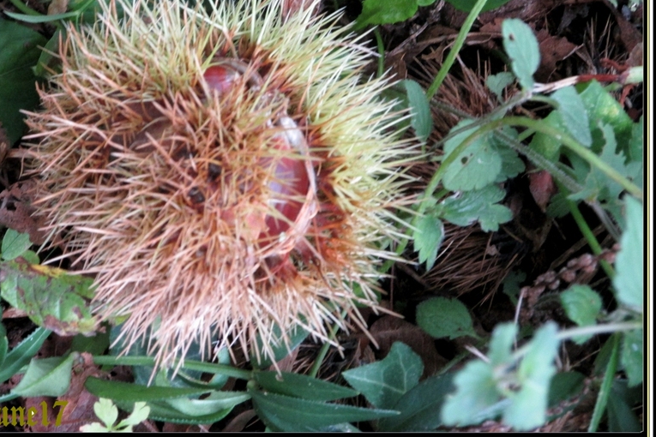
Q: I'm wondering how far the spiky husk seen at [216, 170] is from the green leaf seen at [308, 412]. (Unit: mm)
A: roughly 68 mm
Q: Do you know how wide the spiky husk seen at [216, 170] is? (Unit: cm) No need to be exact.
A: 8 cm, roughly.
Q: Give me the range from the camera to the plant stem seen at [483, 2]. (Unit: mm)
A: Looks like 181 mm.
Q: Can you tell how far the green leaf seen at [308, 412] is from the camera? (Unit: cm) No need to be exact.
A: Depth: 18 cm.
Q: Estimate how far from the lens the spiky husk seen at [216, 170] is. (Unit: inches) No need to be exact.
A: The camera is 6 in from the spiky husk seen at [216, 170].
